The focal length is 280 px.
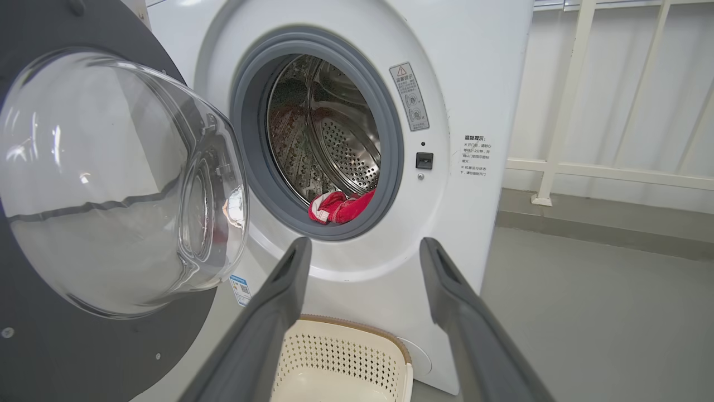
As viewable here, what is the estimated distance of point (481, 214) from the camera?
340mm

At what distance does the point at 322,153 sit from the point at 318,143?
0.102 feet

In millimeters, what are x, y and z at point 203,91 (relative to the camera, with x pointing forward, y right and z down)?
(488, -275, -241)

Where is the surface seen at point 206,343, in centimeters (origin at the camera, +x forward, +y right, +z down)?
(67.6, -37.0, 29.7)

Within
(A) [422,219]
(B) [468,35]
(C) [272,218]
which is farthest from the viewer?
(C) [272,218]

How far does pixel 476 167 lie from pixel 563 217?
97.4 centimetres

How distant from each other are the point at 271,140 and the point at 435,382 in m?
0.595

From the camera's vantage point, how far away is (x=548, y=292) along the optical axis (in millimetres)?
787

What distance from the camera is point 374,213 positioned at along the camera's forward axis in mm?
436

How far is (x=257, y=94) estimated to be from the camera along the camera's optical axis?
0.483 m

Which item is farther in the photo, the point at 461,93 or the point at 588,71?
the point at 588,71

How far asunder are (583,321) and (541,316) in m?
0.101

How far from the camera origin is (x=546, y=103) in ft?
3.617

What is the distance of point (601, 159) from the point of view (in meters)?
1.088

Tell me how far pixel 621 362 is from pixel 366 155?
781 mm

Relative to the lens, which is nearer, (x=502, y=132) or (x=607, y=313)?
(x=502, y=132)

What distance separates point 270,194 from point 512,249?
879mm

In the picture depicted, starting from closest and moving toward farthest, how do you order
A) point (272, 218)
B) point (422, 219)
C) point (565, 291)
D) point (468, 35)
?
point (468, 35) → point (422, 219) → point (272, 218) → point (565, 291)

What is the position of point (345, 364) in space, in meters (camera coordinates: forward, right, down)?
(0.581, -0.022, 0.298)

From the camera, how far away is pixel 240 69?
434 mm

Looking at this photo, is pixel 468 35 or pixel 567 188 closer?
pixel 468 35

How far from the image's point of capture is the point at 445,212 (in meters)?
0.362

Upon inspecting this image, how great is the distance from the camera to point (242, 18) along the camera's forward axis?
0.391m
